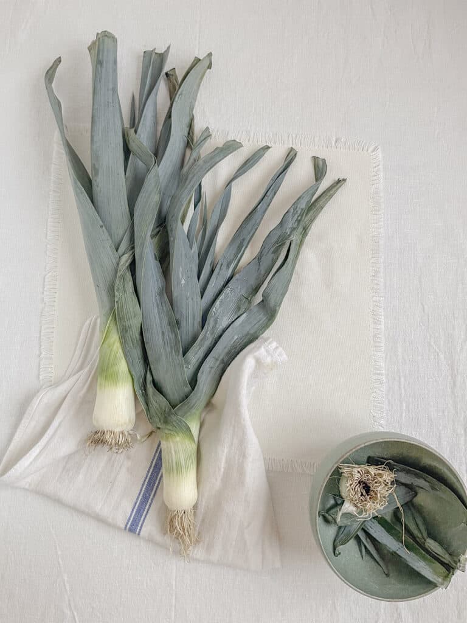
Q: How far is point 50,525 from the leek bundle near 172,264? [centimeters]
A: about 32.5 cm
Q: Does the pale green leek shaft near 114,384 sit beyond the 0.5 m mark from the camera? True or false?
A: true
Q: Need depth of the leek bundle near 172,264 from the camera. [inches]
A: about 33.4 in
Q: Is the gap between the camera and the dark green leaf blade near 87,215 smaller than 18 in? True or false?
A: false
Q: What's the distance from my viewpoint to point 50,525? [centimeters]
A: about 87.3 cm
